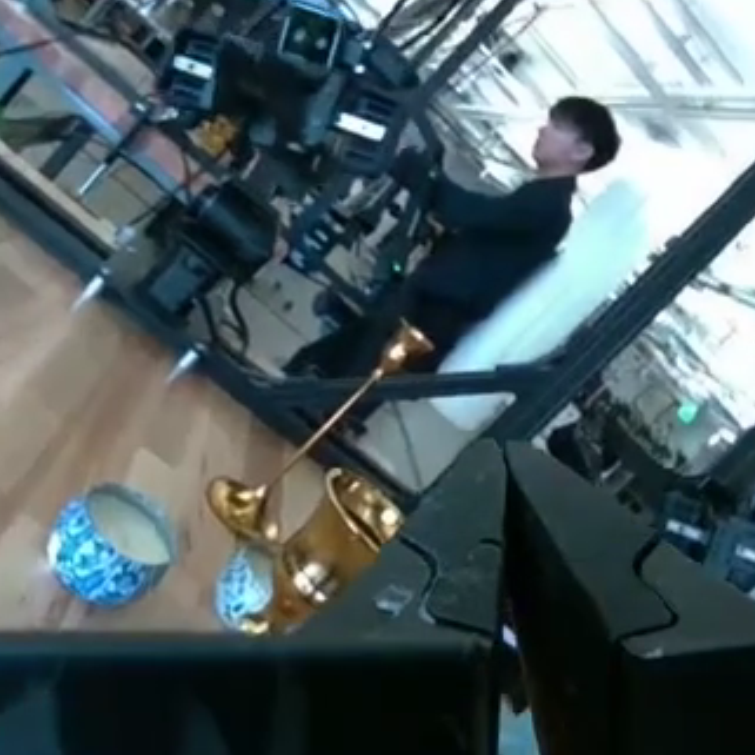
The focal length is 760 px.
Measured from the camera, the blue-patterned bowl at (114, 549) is thirty-eight centimetres away.
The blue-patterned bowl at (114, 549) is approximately six centimetres in width.
